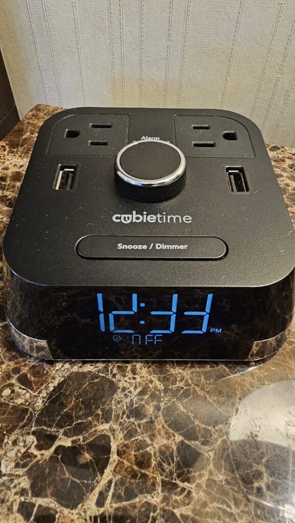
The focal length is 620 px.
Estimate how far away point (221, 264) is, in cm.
23.7
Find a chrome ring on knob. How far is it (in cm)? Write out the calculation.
Location: (155, 180)
Endpoints: (116, 168), (185, 167)
Span in pixels = √((185 − 116)² + (168 − 167)²) = 69 px
Physical span ≈ 2.9 cm
Distance = focal length × physical span ÷ span in pixels = 620 × 2.9 ÷ 69 = 26.1 cm
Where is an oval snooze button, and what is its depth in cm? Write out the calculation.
Location: (151, 247)
Endpoints: (76, 247), (226, 248)
Span in pixels = √((226 − 76)² + (248 − 247)²) = 150 px
Physical span ≈ 5.8 cm
Distance = focal length × physical span ÷ span in pixels = 620 × 5.8 ÷ 150 = 24.0 cm
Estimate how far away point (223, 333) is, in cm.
24.7
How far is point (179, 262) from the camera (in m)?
0.24
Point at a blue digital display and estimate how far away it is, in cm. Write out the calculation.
Location: (155, 317)
Endpoints: (99, 317), (209, 316)
Span in pixels = √((209 − 99)² + (317 − 316)²) = 110 px
Physical span ≈ 4.3 cm
Distance = focal length × physical span ÷ span in pixels = 620 × 4.3 ÷ 110 = 24.2 cm
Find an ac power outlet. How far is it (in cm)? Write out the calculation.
Location: (89, 135)
Endpoints: (50, 140), (127, 130)
Span in pixels = √((127 − 50)² + (140 − 130)²) = 78 px
Physical span ≈ 3.7 cm
Distance = focal length × physical span ÷ span in pixels = 620 × 3.7 ÷ 78 = 29.4 cm
